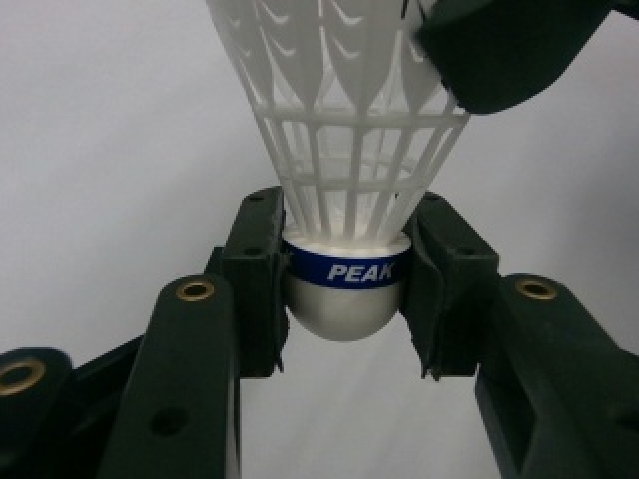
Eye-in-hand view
Operator: What depth does the camera see the spot at pixel (210,150) at (centimetres)? Roughly is fine.
Robot: 23
Operator: Tell me: the spot at pixel (150,260) or the spot at pixel (500,302), which is nearer the camera?
Robot: spot at pixel (500,302)
Operator: Please tell me the depth of the spot at pixel (182,170) as seen from the camera. Report lengths in centimetres. Roughly is fine.
Robot: 22
